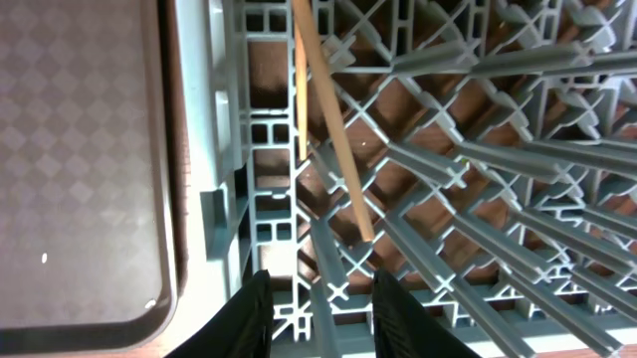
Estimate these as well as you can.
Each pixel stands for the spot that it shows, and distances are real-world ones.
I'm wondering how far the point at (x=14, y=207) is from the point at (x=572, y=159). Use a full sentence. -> In the real scene, the point at (x=572, y=159) and the point at (x=14, y=207) are separated by 35.8 cm, point to point.
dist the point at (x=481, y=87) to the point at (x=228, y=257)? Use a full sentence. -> A string stretched from the point at (x=481, y=87) to the point at (x=228, y=257) would measure 20.5 cm.
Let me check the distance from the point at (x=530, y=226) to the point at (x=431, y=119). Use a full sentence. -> distance from the point at (x=530, y=226) to the point at (x=431, y=119) is roughly 11.2 cm
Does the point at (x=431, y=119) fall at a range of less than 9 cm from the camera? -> no
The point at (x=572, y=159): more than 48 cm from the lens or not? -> no
